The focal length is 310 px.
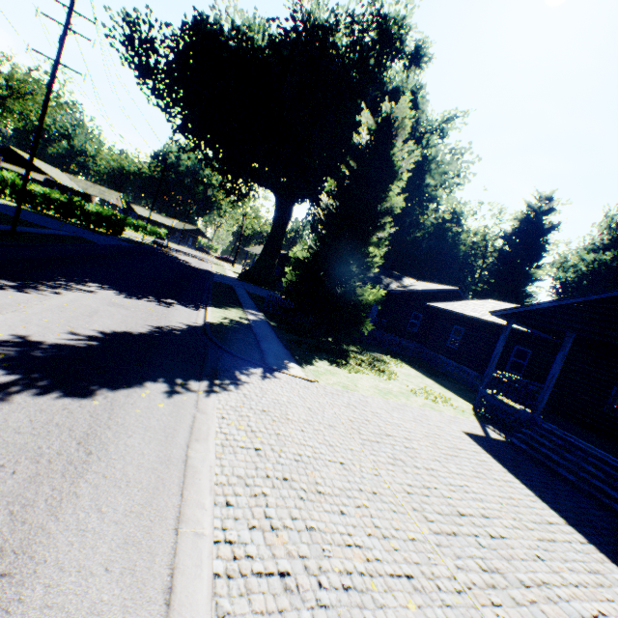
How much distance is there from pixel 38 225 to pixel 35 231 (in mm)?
5440

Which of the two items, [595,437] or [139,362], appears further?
[595,437]

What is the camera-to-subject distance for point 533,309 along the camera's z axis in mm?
12578

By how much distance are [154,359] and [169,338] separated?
1.91 m

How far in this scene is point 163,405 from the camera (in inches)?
221

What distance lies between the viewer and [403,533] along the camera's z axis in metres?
4.54

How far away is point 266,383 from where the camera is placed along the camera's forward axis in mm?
8266

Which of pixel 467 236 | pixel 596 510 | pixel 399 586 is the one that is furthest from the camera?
pixel 467 236

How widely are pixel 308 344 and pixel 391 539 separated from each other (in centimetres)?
1130

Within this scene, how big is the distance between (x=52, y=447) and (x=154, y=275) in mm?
17715

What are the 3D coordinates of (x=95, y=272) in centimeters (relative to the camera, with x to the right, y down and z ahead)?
(-1007, -171, 1455)

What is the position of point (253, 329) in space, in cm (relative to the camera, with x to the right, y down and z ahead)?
(-252, 94, 1405)

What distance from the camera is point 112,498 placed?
3451mm

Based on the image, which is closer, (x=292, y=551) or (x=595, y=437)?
(x=292, y=551)

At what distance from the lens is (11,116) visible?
218 feet

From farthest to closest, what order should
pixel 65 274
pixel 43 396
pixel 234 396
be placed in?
pixel 65 274 → pixel 234 396 → pixel 43 396

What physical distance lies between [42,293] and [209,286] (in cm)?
1504

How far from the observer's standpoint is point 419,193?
123ft

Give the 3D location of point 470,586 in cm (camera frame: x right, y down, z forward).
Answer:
(211, 363, 404)

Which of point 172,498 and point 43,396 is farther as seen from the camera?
point 43,396

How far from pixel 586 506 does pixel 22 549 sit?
37.2ft

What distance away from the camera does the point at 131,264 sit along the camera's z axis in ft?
69.9

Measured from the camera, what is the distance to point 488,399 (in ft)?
45.2
